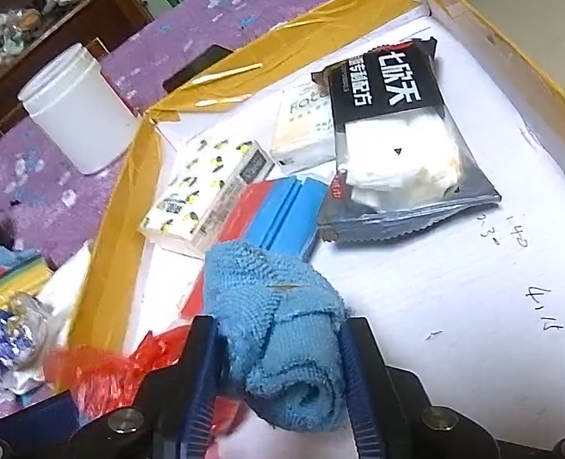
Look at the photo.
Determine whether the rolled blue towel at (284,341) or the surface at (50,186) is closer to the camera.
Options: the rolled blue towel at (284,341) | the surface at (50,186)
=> the rolled blue towel at (284,341)
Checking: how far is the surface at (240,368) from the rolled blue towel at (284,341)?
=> 12mm
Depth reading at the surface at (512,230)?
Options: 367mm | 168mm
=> 168mm
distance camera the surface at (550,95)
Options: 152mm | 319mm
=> 152mm
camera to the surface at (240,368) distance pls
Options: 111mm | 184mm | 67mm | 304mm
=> 111mm
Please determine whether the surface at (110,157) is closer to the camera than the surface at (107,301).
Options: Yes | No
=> No
